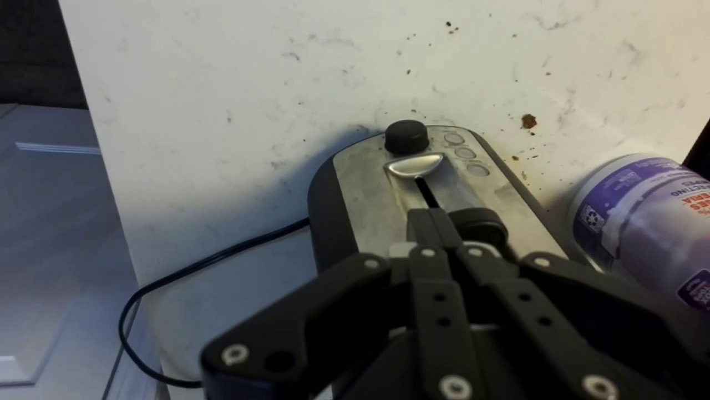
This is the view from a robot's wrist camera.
Give an estimate of the distance between the lever at pixel (481, 223) and the black knob at pixel (407, 138).
Best guess: 0.079 metres.
